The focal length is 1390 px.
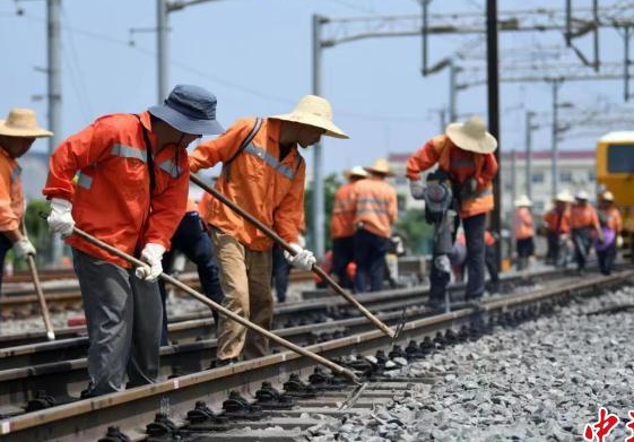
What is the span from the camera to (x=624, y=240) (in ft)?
107

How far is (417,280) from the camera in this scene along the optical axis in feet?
85.4

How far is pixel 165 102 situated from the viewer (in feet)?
23.6

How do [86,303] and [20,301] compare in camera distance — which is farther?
[20,301]

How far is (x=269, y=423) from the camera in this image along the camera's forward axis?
6827 millimetres

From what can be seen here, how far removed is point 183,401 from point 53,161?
4.52ft

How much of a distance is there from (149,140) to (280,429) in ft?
5.27

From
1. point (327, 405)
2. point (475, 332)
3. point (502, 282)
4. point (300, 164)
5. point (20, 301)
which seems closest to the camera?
point (327, 405)

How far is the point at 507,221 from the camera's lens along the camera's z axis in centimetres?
7589

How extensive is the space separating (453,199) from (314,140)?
195 inches

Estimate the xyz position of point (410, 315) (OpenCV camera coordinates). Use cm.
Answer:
(93, 94, 1377)

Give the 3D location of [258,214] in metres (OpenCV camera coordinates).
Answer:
(-0.37, -0.04, 8.72)

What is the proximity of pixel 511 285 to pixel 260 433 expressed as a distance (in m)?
15.4

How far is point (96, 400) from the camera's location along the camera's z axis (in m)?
6.17

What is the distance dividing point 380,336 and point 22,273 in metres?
17.1

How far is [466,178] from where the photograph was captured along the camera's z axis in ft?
43.9

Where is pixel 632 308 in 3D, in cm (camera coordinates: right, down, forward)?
(339, 94, 1494)

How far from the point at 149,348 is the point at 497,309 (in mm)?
7138

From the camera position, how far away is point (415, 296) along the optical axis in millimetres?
17382

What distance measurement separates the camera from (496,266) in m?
20.8

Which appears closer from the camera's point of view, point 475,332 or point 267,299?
point 267,299

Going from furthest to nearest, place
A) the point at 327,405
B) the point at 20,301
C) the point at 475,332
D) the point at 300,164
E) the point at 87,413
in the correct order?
the point at 20,301, the point at 475,332, the point at 300,164, the point at 327,405, the point at 87,413
